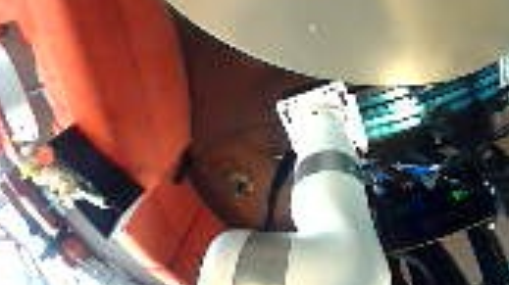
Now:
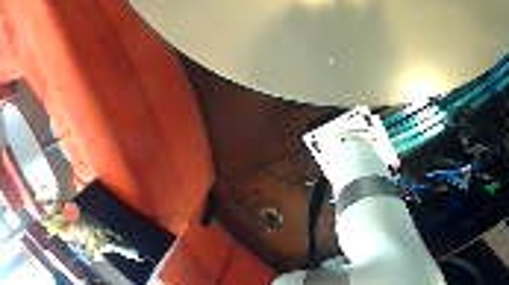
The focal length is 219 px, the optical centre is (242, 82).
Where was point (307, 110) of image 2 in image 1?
[288, 80]
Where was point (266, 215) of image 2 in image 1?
[236, 182]
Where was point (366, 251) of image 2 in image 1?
[316, 225]
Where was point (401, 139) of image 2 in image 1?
[374, 124]
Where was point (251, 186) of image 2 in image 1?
[225, 151]
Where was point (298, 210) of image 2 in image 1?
[268, 180]
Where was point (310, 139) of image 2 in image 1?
[282, 107]
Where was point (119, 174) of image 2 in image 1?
[96, 123]
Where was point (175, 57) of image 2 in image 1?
[165, 11]
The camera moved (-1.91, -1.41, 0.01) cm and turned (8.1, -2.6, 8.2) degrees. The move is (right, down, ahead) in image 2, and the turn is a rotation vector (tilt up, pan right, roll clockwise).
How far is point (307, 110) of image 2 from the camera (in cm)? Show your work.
Same point in image 1: (288, 80)
Lens distortion: small
Corrected for the turn = (288, 80) rotated by (-8.1, 2.6, -8.2) degrees = (300, 104)
Disparity in x = 300 - 307 = -7 px, too small to triangulate
Estimated depth: about 101.1 cm
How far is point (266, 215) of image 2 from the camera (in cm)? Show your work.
Same point in image 1: (236, 182)
Lens distortion: too large to triangulate
Estimated depth: about 124.7 cm
